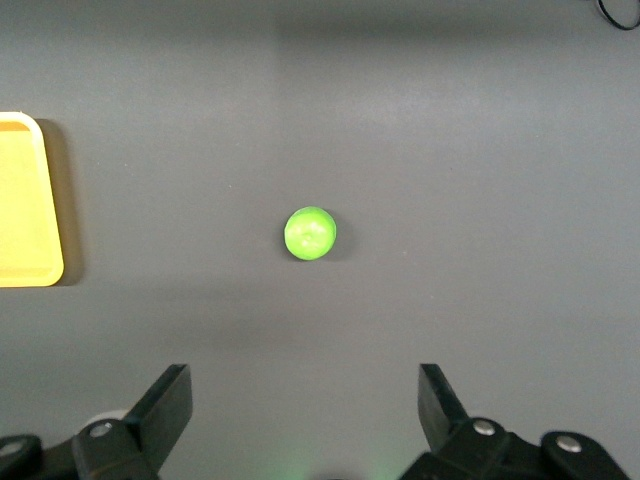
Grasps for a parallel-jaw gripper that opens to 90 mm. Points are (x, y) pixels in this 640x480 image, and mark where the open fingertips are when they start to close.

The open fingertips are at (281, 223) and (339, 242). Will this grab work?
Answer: Yes

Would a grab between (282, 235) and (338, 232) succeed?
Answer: Yes

